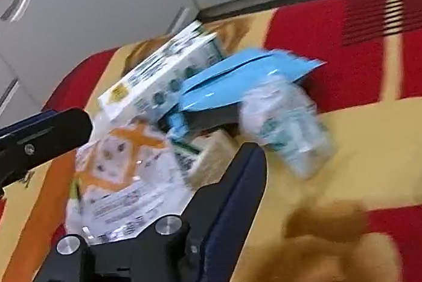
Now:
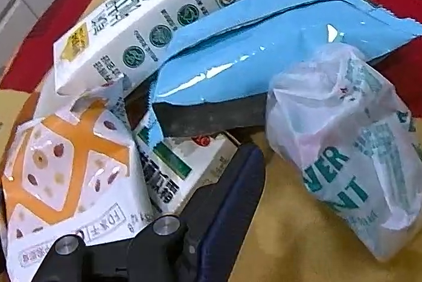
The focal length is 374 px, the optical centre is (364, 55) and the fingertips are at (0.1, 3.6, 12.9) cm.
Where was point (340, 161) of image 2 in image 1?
[275, 124]
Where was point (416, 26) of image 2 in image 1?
[319, 63]
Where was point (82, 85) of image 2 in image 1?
[131, 113]
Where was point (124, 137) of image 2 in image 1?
[163, 136]
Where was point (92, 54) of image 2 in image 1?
[132, 98]
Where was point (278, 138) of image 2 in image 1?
[246, 121]
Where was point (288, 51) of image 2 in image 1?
[248, 81]
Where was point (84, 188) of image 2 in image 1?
[137, 169]
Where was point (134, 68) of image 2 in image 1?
[161, 104]
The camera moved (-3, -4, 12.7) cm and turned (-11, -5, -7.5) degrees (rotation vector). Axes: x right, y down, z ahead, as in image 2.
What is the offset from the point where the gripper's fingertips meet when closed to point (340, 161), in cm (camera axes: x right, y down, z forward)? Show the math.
Same point in image 1: (275, 124)
Lens distortion: small
With the camera's turn undone = (275, 124) rotated by (11, 5, 7.5) degrees = (307, 41)
Shift in y = 41 - 161 = -120 px
Pixels from centre = 41 - 55 = -14 px
Depth = (focal length × move down - pixels from centre × move ahead) / shift = (374 × (-4) - (-14) × 12.7) / (-120) = (-1496 - (-177.8)) / (-120) = -1318.2 / (-120) = 11.0 cm
Right of the camera = (x - centre x) × depth / focal length = (340 - 364) × 11.0 / 374 = -0.7 cm
Down from the camera = (y - centre y) × depth / focal length = (161 - 55) × 11.0 / 374 = 3.1 cm
From the fingertips = (right, down, depth) - fingertips = (-0.7, 3.1, 11.0) - (0.1, 3.6, 12.9) = (-0.8, -0.5, -1.9) cm
Between the fingers? yes
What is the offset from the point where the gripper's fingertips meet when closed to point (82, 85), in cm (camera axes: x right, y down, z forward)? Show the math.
Same point in image 1: (131, 113)
Lens distortion: noticeable, but triangulation still works here
With the camera's turn undone = (131, 113) rotated by (11, 5, 7.5) degrees = (174, 13)
Shift in x = 174 - 82 = 92 px
Pixels from centre = 174 - 364 = -190 px
Depth = (focal length × move right - pixels from centre × move ahead) / shift = (374 × (-3) - (-190) × 12.7) / 92 = (-1122 - (-2413)) / 92 = 1291 / 92 = 14.0 cm
Right of the camera ≈ -13.4 cm
Down from the camera ≈ 1.4 cm
From the fingertips = (right, down, depth) - fingertips = (-13.4, 1.4, 14.0) - (0.1, 3.6, 12.9) = (-13.5, -2.2, 1.1) cm
Between the fingers? no
